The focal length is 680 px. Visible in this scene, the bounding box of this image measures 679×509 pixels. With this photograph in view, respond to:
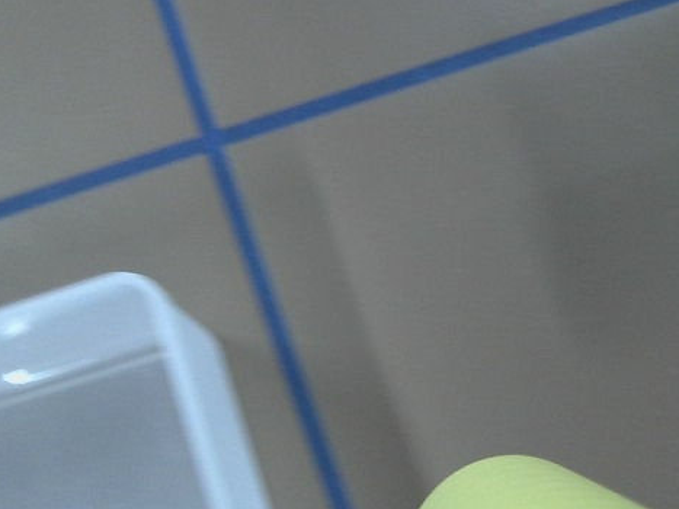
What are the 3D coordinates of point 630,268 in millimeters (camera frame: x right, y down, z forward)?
(147, 7, 337)

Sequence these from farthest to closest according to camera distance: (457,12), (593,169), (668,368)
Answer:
(457,12) → (593,169) → (668,368)

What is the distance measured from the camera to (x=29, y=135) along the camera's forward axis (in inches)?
15.11

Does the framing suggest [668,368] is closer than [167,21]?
Yes

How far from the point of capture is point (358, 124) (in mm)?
366

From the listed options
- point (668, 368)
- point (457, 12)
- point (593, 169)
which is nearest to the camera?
point (668, 368)

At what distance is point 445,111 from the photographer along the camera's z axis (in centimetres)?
36.3

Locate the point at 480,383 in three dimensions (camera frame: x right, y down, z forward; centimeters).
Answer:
(7.0, 6.4, 33.4)

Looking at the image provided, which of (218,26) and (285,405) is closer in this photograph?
(285,405)

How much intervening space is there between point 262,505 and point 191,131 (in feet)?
0.654

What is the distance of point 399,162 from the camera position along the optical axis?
1.181 ft

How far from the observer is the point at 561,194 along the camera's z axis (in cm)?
34.8

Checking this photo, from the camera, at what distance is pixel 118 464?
0.343 m

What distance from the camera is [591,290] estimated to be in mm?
337

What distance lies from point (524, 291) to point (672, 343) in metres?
0.076

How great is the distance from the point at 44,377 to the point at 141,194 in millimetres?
107

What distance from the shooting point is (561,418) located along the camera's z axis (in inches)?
12.84

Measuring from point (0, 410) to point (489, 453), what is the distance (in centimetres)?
24.9

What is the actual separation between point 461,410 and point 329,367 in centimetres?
6.9

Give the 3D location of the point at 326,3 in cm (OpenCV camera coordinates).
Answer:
(-0.7, -14.1, 38.2)

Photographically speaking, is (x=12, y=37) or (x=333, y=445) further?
(x=12, y=37)

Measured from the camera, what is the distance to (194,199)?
0.367 metres

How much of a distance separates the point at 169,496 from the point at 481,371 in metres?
0.167
